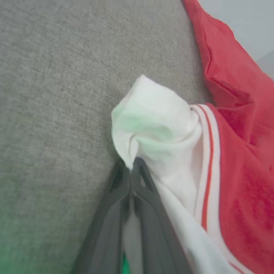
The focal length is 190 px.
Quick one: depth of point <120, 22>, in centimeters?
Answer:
11.3 centimeters
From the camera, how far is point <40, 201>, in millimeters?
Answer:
65 millimeters
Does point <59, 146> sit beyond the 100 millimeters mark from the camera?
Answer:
No
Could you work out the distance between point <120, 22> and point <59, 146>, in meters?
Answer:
0.087 meters
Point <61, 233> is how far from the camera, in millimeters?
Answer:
66 millimeters
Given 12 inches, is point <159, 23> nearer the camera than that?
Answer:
Yes
